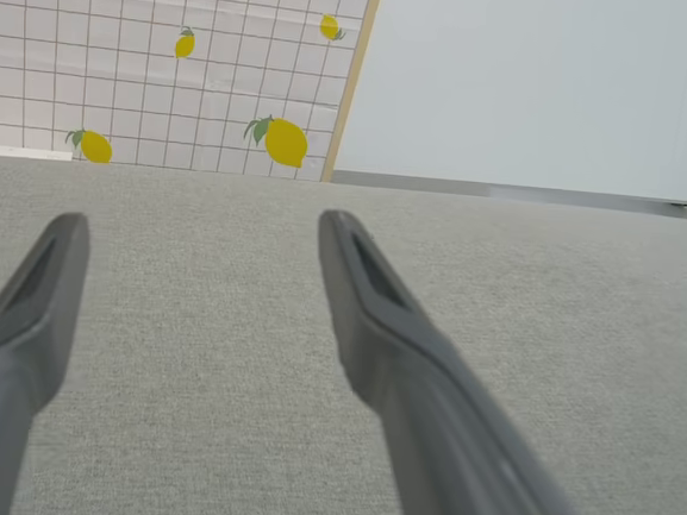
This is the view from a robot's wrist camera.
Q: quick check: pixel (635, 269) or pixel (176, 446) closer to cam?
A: Pixel (176, 446) is in front.
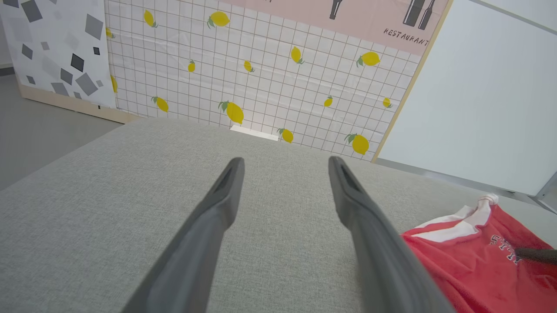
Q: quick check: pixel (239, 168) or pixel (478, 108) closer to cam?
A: Pixel (239, 168) is in front.
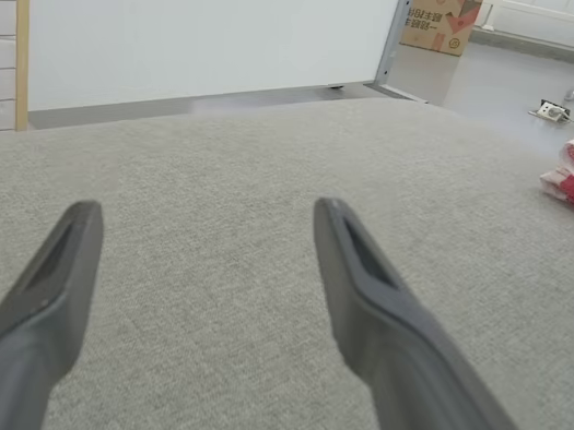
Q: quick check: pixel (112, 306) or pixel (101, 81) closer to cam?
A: Pixel (112, 306) is in front.
